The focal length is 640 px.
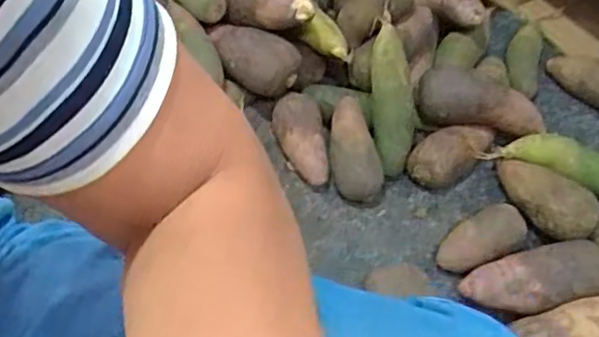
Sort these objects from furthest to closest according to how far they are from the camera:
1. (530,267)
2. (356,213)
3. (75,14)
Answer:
(356,213), (530,267), (75,14)

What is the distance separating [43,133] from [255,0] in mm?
679

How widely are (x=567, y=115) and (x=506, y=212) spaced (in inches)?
10.61

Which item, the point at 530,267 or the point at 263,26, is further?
the point at 263,26

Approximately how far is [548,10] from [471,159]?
1.218 feet

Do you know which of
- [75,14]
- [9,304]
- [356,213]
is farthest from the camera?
[356,213]

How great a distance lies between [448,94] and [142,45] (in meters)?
0.73

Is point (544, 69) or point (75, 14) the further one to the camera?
point (544, 69)

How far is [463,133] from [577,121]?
0.750 ft

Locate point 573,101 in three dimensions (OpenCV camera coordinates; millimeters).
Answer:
(420, -103, 984)

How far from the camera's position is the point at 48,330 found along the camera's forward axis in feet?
1.05

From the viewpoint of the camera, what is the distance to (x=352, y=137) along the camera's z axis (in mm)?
809

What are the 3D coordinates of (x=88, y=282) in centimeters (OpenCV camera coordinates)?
(-10.6, 5.7, 32.3)

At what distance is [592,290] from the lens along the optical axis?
730mm

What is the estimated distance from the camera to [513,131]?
2.865 ft

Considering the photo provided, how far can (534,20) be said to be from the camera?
108.3 cm

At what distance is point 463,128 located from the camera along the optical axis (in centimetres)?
88.7

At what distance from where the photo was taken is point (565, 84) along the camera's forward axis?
99.4 cm

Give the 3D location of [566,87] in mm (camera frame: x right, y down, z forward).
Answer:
(413, -125, 993)

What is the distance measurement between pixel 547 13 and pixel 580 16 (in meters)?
0.05

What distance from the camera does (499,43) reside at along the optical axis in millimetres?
1122

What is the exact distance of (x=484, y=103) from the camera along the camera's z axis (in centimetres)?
87.1

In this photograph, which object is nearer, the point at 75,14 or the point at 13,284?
the point at 75,14
